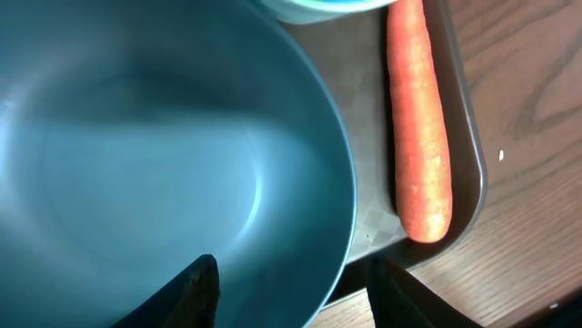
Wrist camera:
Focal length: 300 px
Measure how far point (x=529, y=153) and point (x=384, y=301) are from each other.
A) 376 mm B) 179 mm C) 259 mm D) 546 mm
B
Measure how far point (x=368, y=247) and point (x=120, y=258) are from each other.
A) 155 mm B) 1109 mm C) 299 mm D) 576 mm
A
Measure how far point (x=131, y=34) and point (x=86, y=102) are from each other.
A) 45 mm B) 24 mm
A
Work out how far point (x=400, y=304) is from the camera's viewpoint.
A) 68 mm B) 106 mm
A
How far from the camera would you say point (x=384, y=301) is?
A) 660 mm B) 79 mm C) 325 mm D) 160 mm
B
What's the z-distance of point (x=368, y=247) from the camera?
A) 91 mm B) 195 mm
B
